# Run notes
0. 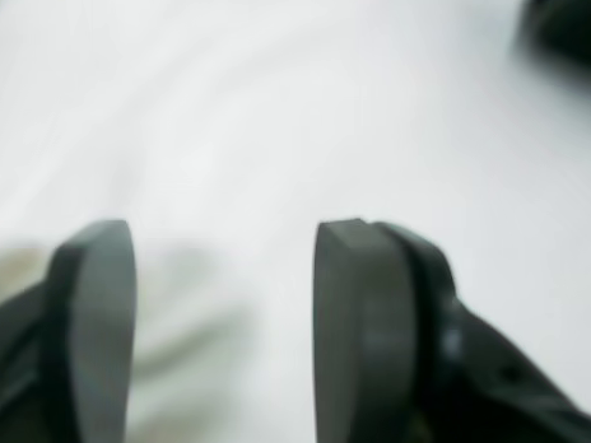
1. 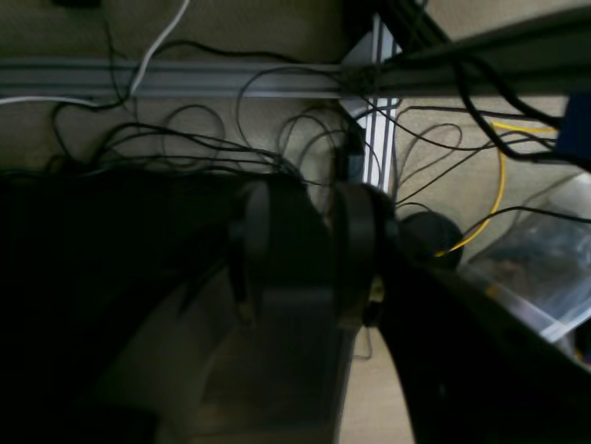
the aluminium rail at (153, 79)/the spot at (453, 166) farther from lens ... spot at (453, 166)
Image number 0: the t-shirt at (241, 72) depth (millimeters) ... 205
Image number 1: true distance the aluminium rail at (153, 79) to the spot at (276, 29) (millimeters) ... 144
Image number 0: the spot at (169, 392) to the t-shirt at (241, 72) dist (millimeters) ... 94
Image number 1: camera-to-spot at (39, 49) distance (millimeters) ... 345
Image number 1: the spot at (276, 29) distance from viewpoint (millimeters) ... 369
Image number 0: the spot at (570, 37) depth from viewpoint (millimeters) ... 211
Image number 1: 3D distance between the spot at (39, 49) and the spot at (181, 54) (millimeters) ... 138
